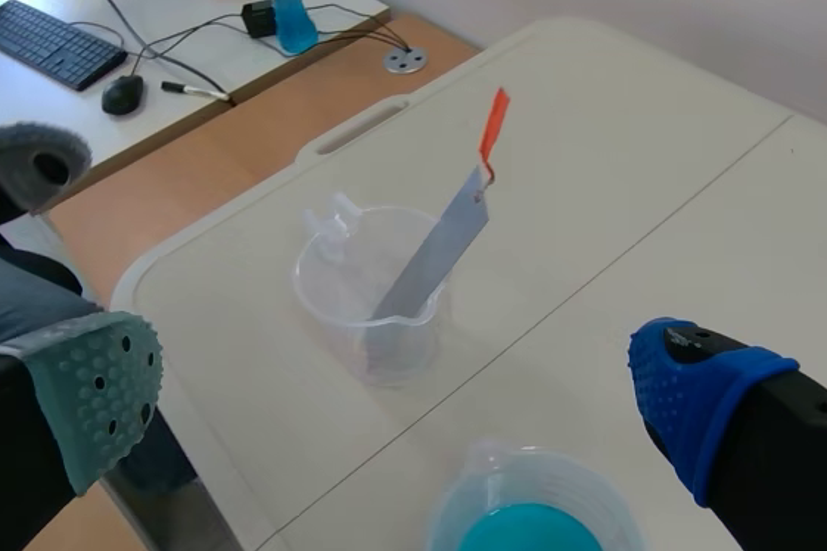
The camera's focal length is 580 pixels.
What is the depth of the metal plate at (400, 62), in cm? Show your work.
Real size: about 7.4 cm
Edges: (384, 60), (426, 60)
Size in pixels = 426 - 384 = 42 px
Distance from the camera = focal length * real size / size in pixels = 580 * 7.4 / 42 = 102.2 cm
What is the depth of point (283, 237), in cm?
46.9
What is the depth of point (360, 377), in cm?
37.8
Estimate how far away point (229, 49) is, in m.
1.03
